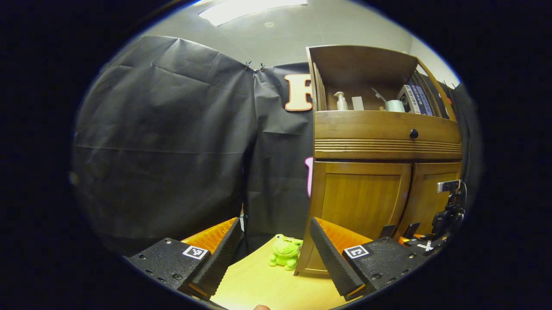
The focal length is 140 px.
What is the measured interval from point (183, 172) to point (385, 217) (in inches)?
26.70

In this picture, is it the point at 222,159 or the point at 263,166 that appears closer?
the point at 222,159

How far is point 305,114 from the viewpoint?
745 mm

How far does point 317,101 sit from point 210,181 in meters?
0.525

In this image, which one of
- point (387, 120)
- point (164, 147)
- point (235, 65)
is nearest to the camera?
point (387, 120)

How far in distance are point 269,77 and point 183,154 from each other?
2.924ft

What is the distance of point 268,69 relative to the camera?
91.4 cm

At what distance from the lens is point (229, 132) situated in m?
0.606

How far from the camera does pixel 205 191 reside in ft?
1.591

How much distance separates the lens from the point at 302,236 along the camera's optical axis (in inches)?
28.02

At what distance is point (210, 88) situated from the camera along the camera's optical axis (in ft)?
1.814

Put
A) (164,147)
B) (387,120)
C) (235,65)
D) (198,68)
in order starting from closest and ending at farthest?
(387,120)
(164,147)
(198,68)
(235,65)

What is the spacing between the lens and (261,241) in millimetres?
733

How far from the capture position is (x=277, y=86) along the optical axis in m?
0.877

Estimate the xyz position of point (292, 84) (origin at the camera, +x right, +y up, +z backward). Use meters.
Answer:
(0.113, 0.572, -0.833)

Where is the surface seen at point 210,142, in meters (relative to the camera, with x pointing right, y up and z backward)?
(-0.273, 0.068, -0.526)

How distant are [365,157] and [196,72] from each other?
80.4cm

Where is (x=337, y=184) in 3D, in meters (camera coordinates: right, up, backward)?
(0.155, -0.079, -0.319)

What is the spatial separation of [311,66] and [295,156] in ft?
1.676

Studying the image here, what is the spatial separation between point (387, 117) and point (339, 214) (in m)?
0.325

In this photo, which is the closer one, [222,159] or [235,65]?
[222,159]

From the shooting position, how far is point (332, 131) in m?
0.336

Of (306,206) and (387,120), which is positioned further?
(306,206)
